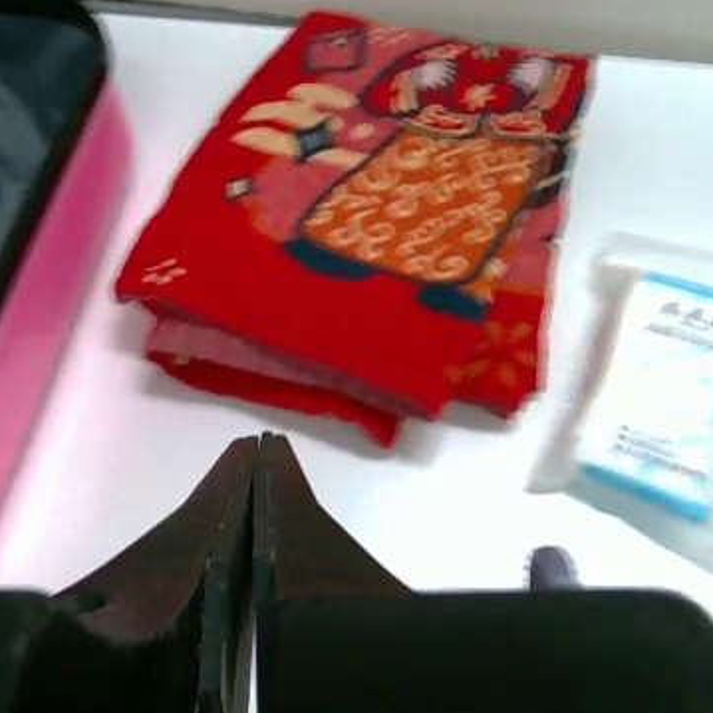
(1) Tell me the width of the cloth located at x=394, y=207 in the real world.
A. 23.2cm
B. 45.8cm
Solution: A
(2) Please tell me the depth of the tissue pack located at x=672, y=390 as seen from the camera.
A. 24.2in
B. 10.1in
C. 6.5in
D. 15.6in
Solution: D
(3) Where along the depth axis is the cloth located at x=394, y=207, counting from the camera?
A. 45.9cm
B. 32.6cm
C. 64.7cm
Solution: A
